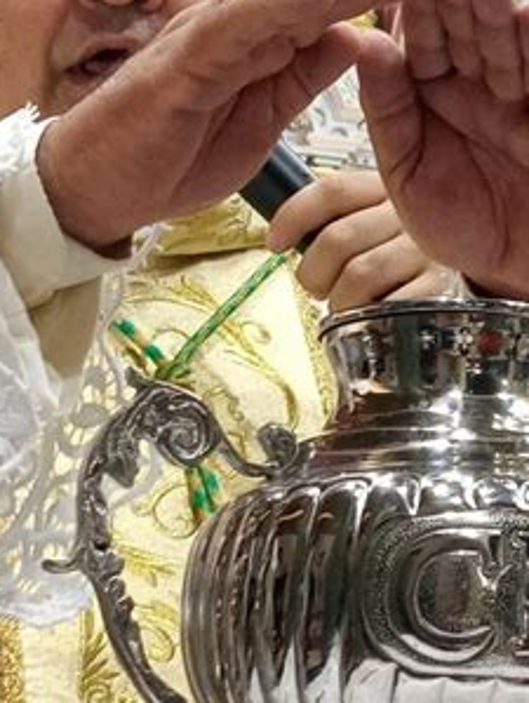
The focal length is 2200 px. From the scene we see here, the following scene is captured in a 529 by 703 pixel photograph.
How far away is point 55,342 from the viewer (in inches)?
56.1

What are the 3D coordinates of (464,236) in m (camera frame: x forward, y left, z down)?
(1.53, -0.14, -0.08)

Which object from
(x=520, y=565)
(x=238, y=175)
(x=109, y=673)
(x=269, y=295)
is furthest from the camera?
(x=269, y=295)

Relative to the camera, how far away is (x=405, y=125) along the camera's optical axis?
57.6 inches

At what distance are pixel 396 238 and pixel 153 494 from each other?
446 millimetres

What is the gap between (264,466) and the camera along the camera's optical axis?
1.20 meters

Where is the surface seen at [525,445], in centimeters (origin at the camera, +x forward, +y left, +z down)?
(116, -14, 5)

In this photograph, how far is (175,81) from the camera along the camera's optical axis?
1302 millimetres

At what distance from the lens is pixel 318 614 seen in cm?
109

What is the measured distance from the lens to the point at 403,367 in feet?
4.00

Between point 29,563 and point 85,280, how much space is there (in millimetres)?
185

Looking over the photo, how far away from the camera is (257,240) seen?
7.22 ft

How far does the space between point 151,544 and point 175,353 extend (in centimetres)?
20

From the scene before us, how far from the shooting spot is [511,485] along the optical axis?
3.66 feet

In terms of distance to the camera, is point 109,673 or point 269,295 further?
point 269,295

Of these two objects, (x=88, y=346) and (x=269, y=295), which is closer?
(x=88, y=346)

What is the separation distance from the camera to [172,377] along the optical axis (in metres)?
1.86

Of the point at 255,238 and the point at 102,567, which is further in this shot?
the point at 255,238

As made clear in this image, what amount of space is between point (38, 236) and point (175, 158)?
4.3 inches

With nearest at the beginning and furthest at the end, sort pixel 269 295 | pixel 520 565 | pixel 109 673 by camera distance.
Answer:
pixel 520 565, pixel 109 673, pixel 269 295

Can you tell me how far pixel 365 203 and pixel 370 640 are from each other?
0.59 meters

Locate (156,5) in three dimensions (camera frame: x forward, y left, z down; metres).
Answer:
(2.00, 0.10, -0.31)

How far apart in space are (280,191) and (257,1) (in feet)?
1.21
